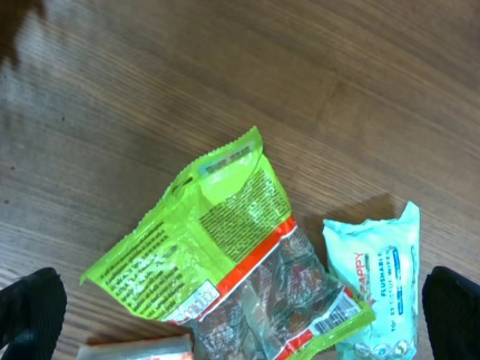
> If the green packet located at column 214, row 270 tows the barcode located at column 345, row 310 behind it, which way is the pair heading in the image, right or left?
left
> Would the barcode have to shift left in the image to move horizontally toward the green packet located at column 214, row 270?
yes
